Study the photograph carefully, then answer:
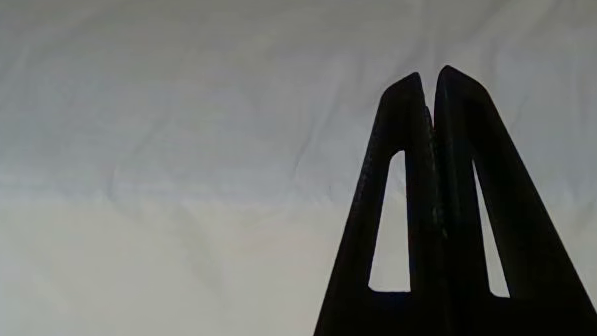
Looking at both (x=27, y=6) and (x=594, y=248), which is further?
(x=27, y=6)

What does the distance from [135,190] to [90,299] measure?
94 millimetres

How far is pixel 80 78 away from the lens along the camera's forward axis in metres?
0.400

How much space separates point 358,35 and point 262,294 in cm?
16.3

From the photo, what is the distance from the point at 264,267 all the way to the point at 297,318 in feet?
0.135

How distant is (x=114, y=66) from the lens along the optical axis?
401mm

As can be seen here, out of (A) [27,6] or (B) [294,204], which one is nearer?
(B) [294,204]

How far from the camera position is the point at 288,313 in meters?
0.390

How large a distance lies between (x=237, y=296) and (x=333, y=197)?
93mm

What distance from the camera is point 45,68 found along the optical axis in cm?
40.8

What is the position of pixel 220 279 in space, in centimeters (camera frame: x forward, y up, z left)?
(38.8, -6.4, 4.3)

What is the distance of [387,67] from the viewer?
368mm

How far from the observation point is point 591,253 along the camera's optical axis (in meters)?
0.336

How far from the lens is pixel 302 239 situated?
0.359 m

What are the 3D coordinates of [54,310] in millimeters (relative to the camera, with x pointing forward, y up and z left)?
(437, -89, 152)

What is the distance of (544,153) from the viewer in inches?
13.13

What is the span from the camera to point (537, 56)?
35.9 centimetres

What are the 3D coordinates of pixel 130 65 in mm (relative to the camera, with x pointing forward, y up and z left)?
(399, 62, 99)

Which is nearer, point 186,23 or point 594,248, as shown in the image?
point 594,248

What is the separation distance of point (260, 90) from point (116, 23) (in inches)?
4.56

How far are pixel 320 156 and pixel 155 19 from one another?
0.152 metres
